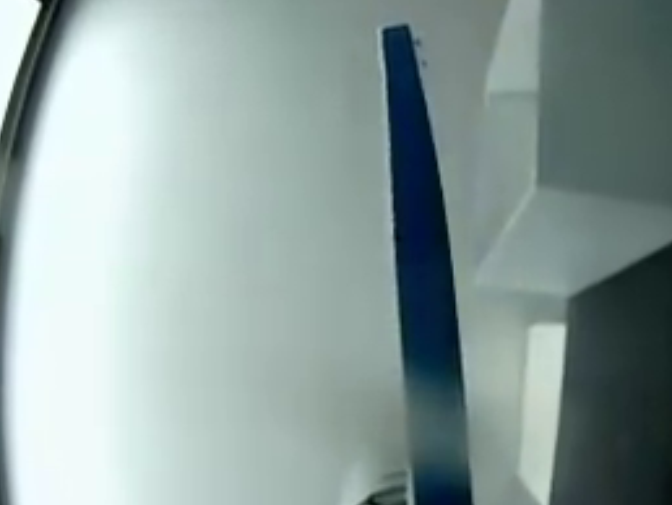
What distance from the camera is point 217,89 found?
183.5cm

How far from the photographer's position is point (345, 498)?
155.3 cm

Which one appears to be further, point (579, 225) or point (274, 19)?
point (274, 19)

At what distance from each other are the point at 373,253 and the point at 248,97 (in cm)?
69.3

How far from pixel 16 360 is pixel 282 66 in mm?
1402

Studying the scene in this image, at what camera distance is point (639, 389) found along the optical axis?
16.87 inches

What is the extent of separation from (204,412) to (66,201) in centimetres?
92.1

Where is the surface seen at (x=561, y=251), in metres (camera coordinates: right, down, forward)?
(0.209, -0.004, 0.487)

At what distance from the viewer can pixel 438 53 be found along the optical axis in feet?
5.73

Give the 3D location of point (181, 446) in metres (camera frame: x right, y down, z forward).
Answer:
(-0.522, 0.591, 1.650)

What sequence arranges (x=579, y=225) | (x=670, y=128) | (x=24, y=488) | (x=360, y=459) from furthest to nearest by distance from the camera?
(x=24, y=488) > (x=360, y=459) > (x=579, y=225) > (x=670, y=128)

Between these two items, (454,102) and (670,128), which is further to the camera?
(454,102)

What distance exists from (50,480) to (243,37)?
1690 millimetres

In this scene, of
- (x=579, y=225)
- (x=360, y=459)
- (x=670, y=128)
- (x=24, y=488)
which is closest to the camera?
(x=670, y=128)

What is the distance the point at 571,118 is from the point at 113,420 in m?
1.75

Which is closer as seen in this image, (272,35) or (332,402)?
(332,402)

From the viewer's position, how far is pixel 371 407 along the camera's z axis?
1.58 meters

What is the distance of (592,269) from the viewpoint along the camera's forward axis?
53.6 cm

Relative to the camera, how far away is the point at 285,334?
165.7 centimetres

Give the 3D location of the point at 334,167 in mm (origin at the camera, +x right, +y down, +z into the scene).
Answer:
(-10, -264, 1722)

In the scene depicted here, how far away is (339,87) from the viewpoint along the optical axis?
1770 mm

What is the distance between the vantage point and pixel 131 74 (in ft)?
6.27

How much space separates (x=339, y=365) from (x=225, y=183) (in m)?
0.69
